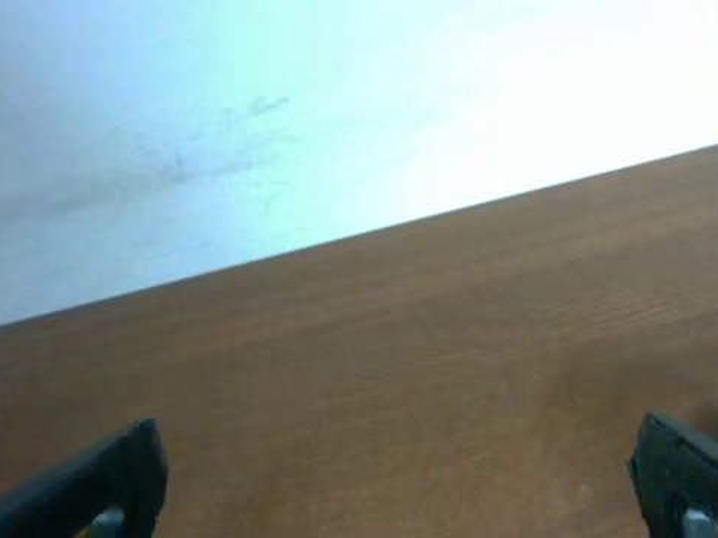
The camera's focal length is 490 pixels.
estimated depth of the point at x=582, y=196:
21.0 inches.
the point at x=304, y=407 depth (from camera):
15.5 inches.
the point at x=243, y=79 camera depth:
19.6 inches.
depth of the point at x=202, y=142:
20.9 inches.
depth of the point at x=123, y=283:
24.5 inches.
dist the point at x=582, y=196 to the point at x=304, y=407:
15.1 inches.
